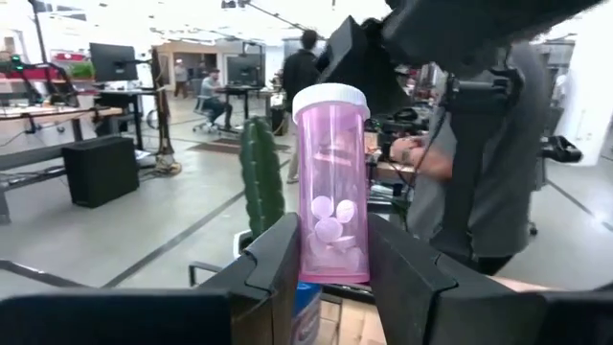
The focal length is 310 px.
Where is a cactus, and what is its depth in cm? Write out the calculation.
Position in the image: (261, 177)
Opposite edges: (242, 179), (280, 174)
Size in pixels = √((280 - 242)² + (179 - 174)²) = 38 px
True size ≈ 6.4 cm
Distance = focal length · true size / size in pixels = 310 · 6.4 / 38 = 52.2 cm
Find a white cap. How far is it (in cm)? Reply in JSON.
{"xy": [330, 97], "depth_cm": 10.0}
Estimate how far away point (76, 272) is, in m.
2.008
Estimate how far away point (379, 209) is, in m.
2.685
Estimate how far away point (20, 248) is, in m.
2.247
